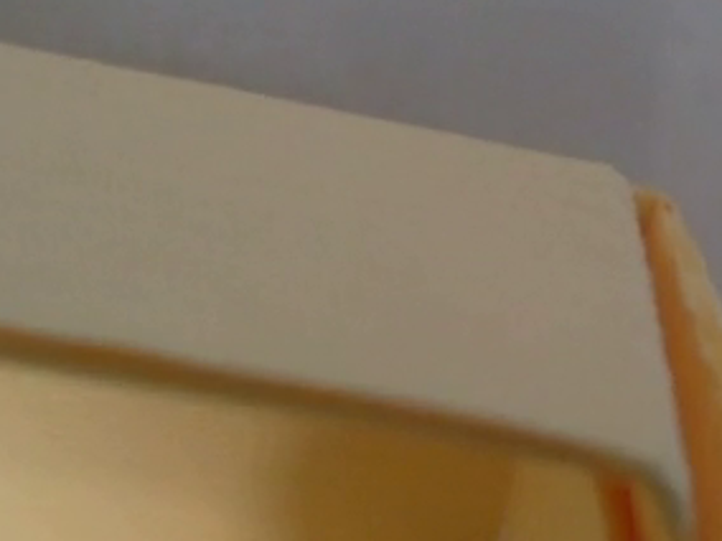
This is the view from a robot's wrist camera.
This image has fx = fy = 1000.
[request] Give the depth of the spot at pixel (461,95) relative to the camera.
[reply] 0.095m
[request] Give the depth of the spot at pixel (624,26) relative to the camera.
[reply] 0.092m
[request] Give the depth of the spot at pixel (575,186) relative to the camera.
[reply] 0.077m
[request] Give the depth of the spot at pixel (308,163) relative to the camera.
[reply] 0.074m
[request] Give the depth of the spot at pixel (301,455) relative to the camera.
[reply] 0.097m
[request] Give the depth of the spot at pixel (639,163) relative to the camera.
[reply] 0.094m
